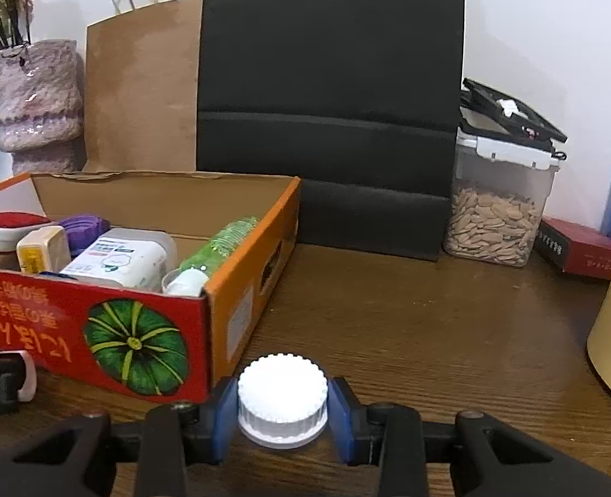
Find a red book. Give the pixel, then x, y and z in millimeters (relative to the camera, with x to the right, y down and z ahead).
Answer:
(577, 245), at (283, -10, 359)

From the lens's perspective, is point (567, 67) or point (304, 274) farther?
point (567, 67)

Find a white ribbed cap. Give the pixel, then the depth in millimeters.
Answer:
[282,386], 135 millimeters

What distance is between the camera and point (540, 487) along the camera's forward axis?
52 mm

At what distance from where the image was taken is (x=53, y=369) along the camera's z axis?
19.8 cm

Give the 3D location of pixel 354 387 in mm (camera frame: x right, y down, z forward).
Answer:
(28, 76, 216)

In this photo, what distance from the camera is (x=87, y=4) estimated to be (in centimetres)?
46.1

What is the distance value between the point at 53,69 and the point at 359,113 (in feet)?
1.285

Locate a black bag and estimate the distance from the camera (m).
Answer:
(332, 102), 0.360 m

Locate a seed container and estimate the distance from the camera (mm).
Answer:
[497,207], 368 mm

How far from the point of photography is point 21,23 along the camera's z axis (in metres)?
0.459

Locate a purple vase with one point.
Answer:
(37, 102)

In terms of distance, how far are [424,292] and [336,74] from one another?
8.13 inches

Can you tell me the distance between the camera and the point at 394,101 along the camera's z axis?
13.61 inches

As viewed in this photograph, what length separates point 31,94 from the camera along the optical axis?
41.2 centimetres

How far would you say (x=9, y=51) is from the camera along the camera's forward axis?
374mm

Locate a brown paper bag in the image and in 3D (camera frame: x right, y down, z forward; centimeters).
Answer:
(144, 85), at (-18.4, -19.5, 42.9)

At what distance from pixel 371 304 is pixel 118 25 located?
1.479 feet

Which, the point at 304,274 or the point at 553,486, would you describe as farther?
the point at 304,274

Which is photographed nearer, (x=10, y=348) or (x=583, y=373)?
(x=10, y=348)

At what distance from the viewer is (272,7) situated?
340 millimetres

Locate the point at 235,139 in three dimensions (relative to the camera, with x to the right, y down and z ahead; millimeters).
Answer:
(-67, -107, 389)

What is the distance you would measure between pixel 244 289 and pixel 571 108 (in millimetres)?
450
